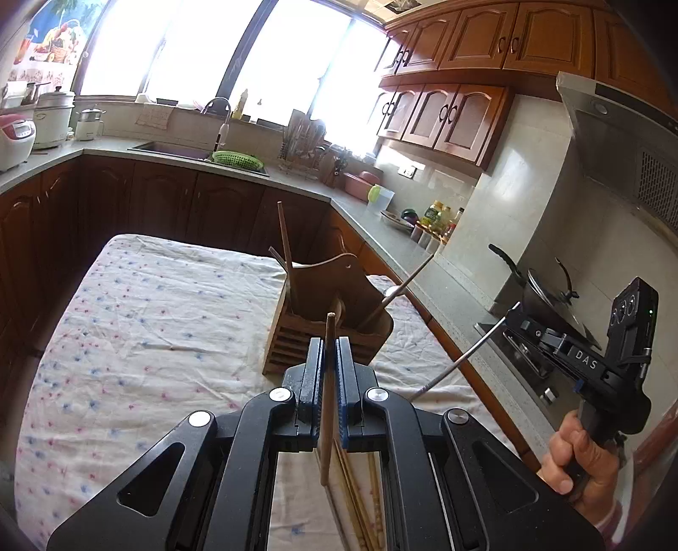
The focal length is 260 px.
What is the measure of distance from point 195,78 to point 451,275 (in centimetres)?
203.3

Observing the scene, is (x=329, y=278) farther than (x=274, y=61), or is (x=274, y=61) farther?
(x=274, y=61)

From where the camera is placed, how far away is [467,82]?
84.4cm

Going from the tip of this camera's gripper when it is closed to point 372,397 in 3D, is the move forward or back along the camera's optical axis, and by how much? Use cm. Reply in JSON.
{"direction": "back", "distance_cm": 5.7}

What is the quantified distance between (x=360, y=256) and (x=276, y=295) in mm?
577

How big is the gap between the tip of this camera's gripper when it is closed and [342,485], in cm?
23.3

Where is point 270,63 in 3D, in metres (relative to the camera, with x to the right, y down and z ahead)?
(-0.405, -1.547, 1.386)

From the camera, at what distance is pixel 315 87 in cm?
158.4

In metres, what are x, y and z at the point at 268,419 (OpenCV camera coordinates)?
(-0.016, 0.039, 0.064)

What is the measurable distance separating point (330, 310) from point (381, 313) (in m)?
0.070

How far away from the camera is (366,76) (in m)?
1.593

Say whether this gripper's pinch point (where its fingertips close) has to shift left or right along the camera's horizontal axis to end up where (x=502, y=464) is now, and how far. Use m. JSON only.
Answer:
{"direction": "right", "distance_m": 0.044}

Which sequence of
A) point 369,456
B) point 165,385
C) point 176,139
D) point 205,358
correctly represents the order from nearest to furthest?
point 165,385
point 369,456
point 205,358
point 176,139

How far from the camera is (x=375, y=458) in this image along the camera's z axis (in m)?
0.281

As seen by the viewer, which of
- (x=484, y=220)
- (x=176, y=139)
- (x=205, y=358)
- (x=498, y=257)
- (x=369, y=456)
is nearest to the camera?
(x=369, y=456)

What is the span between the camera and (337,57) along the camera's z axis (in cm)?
147.8

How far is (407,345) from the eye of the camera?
21.26 inches

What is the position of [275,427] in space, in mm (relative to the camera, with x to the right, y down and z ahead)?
(-15, 43, 66)

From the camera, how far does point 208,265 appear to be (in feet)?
1.675

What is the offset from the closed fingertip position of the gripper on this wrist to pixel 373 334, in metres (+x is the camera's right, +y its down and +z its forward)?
(0.062, 0.038, 0.202)

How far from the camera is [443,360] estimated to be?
1.756ft

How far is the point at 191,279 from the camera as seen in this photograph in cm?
45.0

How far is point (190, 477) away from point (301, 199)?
4.463 ft

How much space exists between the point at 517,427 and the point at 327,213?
1266mm

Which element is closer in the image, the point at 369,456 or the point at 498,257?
the point at 369,456

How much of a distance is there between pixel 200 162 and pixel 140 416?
1.180m
